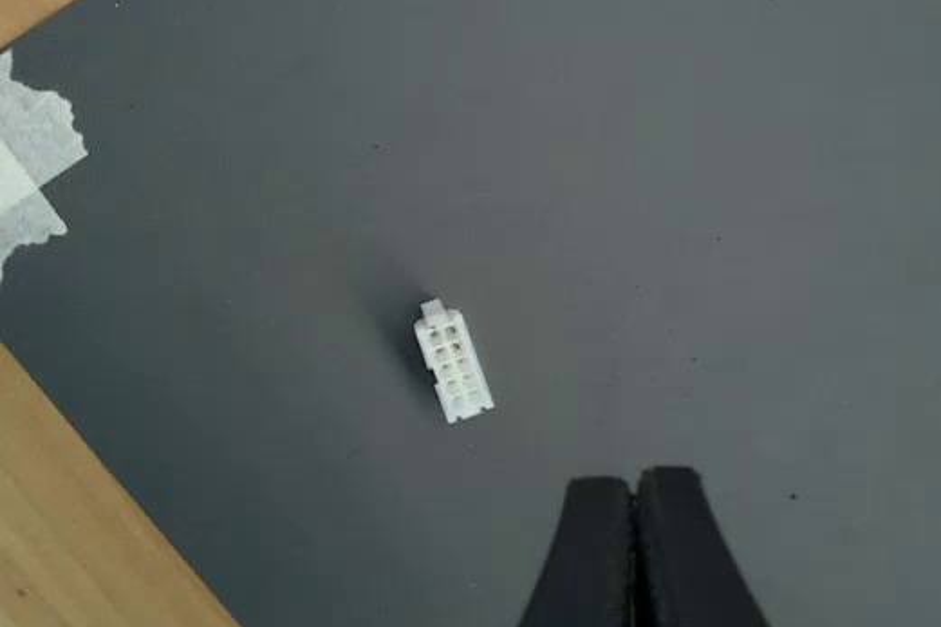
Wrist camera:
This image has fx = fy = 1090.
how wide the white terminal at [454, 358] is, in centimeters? 1.2 cm
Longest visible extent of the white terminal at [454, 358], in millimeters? 32 mm
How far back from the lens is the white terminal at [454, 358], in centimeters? 26.6 cm
